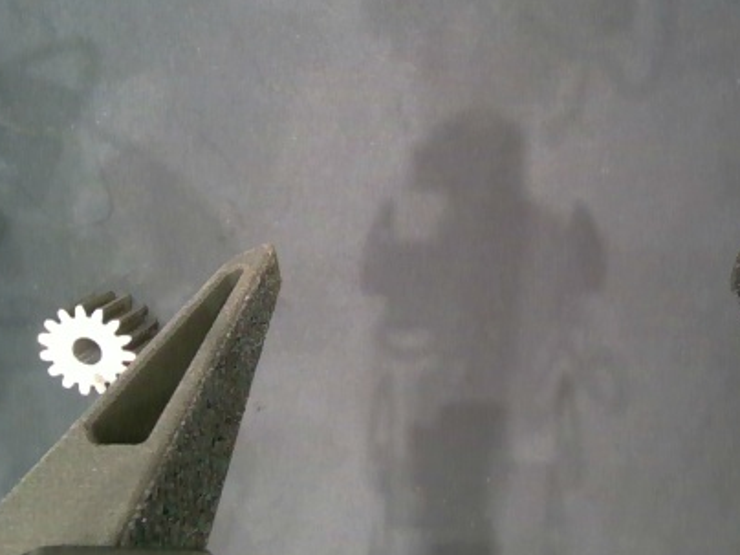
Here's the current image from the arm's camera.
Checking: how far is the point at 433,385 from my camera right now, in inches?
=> 13.7 inches
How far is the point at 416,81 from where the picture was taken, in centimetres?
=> 30.8 centimetres
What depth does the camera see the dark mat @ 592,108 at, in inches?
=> 11.7 inches
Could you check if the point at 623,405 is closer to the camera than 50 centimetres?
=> yep
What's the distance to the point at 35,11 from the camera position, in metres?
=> 0.326 metres
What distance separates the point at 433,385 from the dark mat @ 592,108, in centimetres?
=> 17.8 centimetres
